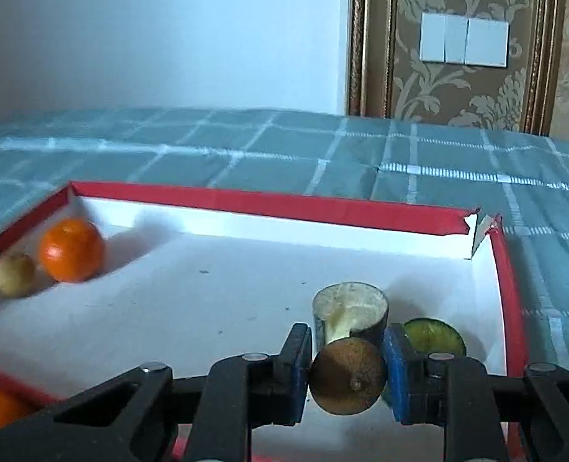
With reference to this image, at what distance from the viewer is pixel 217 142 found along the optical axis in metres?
0.522

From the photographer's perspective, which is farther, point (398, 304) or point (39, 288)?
point (39, 288)

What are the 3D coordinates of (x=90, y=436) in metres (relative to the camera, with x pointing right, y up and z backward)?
(-0.031, -0.032, -0.064)

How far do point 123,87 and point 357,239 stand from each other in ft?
2.555

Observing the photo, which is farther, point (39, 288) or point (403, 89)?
point (403, 89)

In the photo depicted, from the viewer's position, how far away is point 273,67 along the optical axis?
874 millimetres

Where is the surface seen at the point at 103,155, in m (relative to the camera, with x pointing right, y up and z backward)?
(-0.213, 0.085, -0.507)

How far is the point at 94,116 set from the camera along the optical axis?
0.663m

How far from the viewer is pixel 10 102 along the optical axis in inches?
35.93

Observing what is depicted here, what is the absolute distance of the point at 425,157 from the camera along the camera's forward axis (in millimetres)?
475

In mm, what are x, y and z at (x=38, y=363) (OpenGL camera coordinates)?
(-137, -71, -222)

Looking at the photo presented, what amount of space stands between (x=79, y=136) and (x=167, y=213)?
32.7cm

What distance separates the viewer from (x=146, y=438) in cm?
7.2

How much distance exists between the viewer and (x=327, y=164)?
45.8 centimetres

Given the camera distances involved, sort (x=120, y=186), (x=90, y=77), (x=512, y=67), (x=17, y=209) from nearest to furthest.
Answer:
(x=120, y=186) < (x=17, y=209) < (x=512, y=67) < (x=90, y=77)

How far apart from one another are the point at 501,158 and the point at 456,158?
0.177 feet

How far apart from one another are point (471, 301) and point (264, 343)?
0.123 meters

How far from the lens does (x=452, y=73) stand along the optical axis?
0.789 metres

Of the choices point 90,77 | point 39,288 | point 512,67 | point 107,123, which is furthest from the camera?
point 90,77

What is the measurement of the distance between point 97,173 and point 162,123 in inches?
6.57

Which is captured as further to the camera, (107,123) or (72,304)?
(107,123)

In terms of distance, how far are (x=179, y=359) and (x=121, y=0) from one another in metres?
0.842

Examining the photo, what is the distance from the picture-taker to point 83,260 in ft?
0.917
